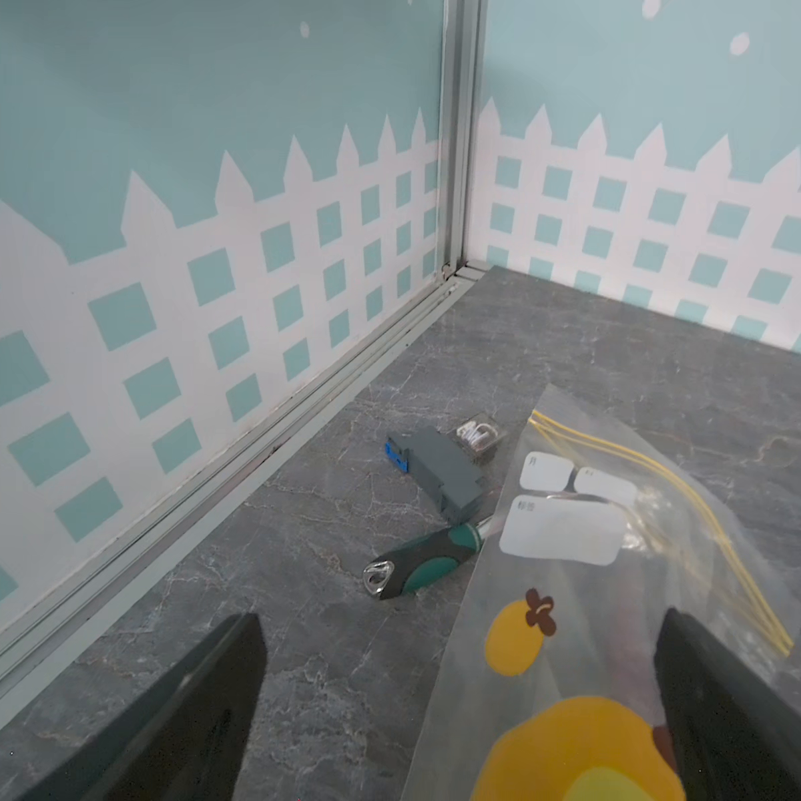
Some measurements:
Prompt: Please report the distance between the fingertips and the grey block near (436, 474). In millimeters, please.
Response: 171 mm.

Prompt: how far till the fingertips are even with the green-handled screwdriver near (420, 565)
In millimeters, please.
Response: 103 mm.

Prompt: Along the approach vector, what's the offset from the TCP to the wall rail near (240, 472) in millimeters?
Response: 183 mm.

Prompt: lateral offset of the green-handled screwdriver near (420, 565) from the gripper fingers in millimeters?
Response: 18 mm left.

